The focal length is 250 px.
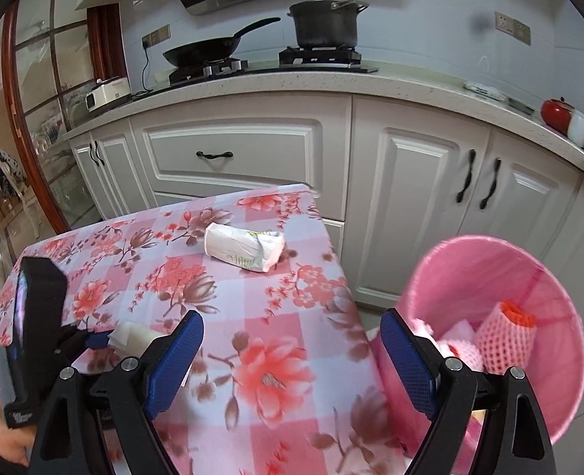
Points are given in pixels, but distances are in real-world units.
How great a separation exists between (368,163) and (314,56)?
37.2 cm

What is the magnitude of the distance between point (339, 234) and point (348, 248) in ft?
0.172

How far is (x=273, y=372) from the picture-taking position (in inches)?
7.89

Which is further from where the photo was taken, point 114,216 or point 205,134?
point 114,216

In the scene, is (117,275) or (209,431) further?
(117,275)

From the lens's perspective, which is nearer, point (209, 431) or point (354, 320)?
point (209, 431)

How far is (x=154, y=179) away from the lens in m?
0.815

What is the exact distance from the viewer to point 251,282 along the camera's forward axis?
11.16 inches

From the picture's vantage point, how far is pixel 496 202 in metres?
0.418

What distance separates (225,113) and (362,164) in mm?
350

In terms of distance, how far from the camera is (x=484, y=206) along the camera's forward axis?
1.424ft

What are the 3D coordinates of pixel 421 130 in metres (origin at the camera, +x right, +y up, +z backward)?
(0.254, 0.214, -0.410)

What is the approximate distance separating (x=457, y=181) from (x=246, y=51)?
1041 mm

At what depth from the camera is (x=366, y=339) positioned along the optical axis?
22.0cm

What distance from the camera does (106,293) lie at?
274 mm

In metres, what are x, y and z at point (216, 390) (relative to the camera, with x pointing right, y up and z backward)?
(-0.069, -0.138, -0.186)

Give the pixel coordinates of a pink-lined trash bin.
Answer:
[532,280]

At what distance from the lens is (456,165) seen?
41.8 cm
